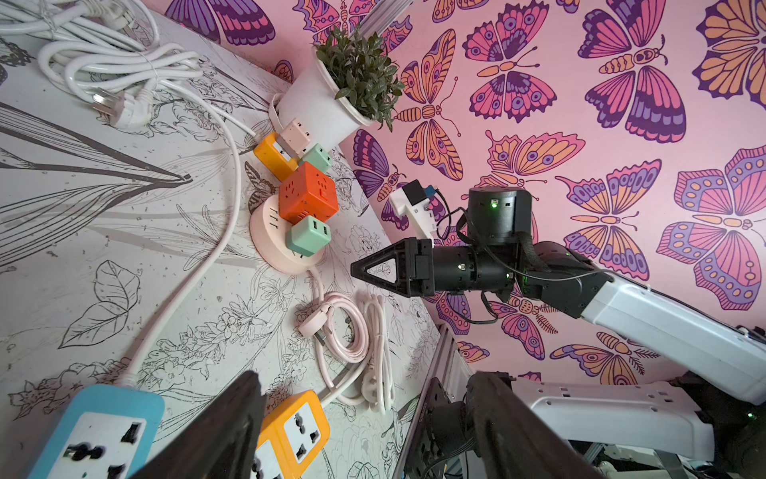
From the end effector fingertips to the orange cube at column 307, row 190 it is 0.276 metres.
